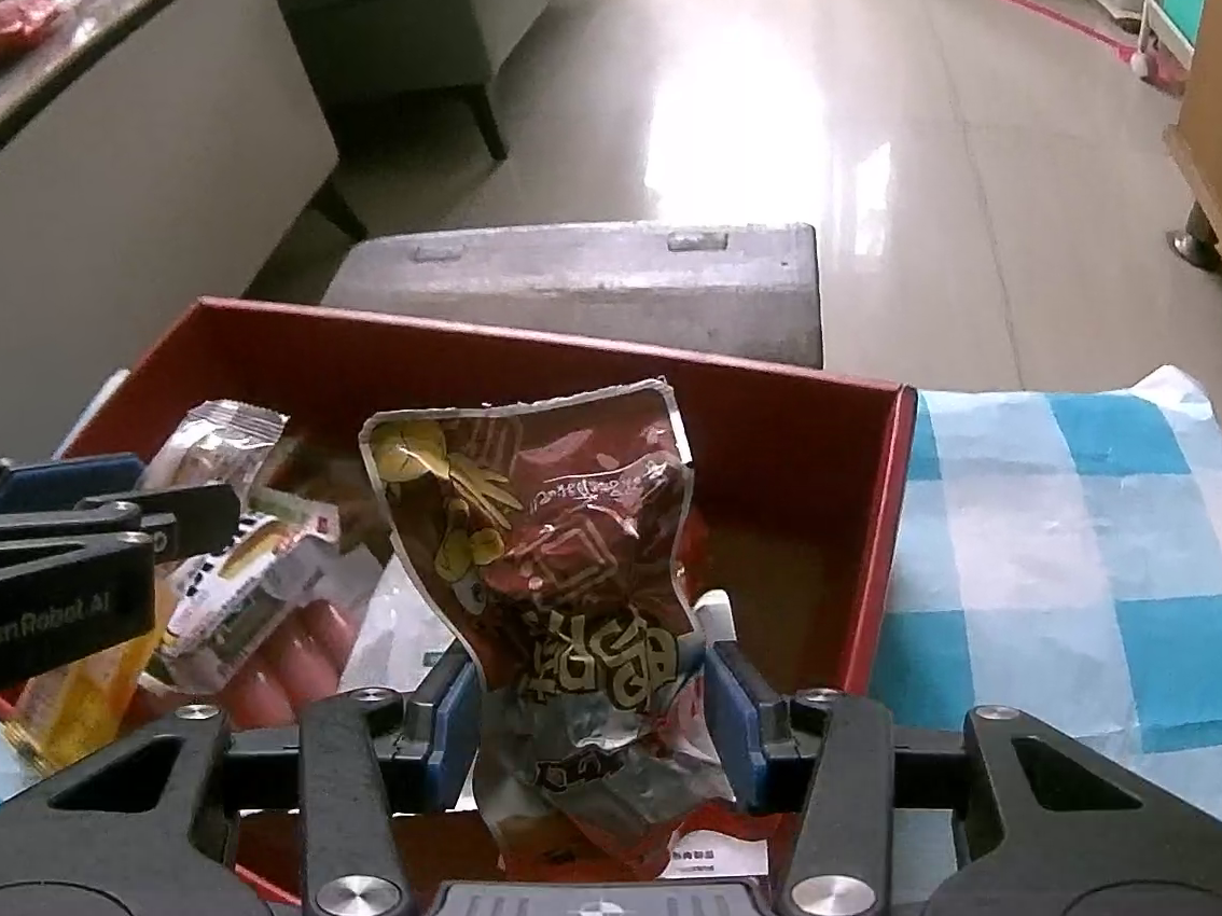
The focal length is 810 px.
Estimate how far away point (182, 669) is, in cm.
20.5
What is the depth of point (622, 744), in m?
0.13
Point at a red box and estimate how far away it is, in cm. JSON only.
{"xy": [796, 457], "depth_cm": 24.4}
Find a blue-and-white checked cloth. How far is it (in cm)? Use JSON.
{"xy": [1084, 573], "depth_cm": 24.0}
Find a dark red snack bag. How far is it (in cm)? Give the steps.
Location: (539, 519)
Edge pixels: (520, 405), (570, 821)
Apparent span = √((570 - 520)² + (821 - 405)²) = 419 px
Actual span ≈ 7.6 cm
Depth = focal length · actual span / apparent span = 810 · 7.6 / 419 = 14.7 cm
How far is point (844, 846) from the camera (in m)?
0.06
